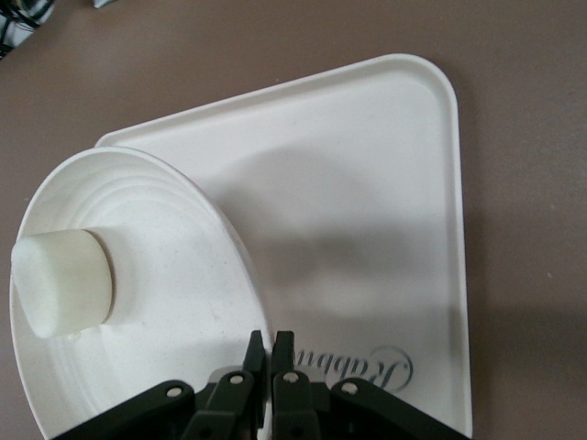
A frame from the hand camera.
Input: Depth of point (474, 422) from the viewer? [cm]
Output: Roughly 18.0 cm from the viewpoint.
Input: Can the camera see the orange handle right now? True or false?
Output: false
